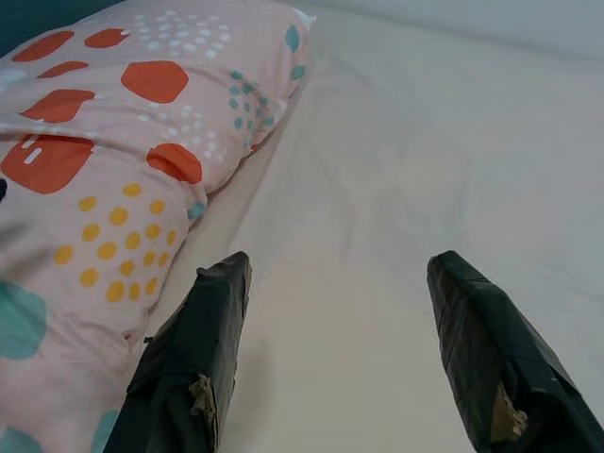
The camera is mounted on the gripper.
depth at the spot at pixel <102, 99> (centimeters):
36.9
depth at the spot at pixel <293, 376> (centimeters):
35.4
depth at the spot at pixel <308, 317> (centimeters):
39.1
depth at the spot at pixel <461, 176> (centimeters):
52.9
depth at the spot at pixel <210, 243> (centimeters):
44.0
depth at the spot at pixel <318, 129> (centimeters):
58.4
